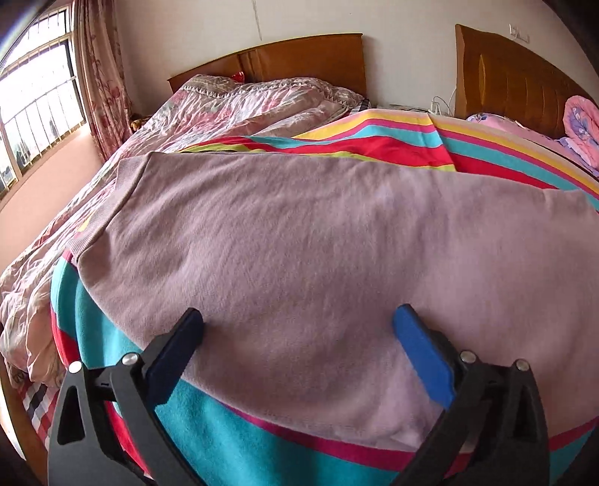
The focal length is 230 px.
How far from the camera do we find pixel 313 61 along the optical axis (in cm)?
108.5

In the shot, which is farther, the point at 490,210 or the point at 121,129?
the point at 121,129

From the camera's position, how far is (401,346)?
0.093m

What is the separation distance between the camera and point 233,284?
11.9 cm

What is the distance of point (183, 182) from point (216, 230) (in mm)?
74

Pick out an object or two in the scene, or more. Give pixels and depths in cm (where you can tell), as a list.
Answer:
- striped blanket (210,441)
- window (34,101)
- floral quilt (240,108): 105.9 cm
- mauve-pink pants (300,239): 13.5 cm

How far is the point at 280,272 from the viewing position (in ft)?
0.400

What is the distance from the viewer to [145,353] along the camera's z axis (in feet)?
0.222

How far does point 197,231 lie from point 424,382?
0.155 metres

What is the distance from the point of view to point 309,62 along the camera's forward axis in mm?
1096

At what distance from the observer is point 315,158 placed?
0.607ft

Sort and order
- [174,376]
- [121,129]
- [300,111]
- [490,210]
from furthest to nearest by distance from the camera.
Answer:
[121,129] → [300,111] → [490,210] → [174,376]

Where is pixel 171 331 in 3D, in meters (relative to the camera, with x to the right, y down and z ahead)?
(-0.054, 0.036, 0.083)

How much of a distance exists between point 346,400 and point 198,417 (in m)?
0.072

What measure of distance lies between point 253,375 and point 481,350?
10.8 cm

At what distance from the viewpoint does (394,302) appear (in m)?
0.105

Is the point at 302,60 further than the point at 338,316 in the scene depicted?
Yes

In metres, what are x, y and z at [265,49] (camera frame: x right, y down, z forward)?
(-0.213, -1.262, 1.074)
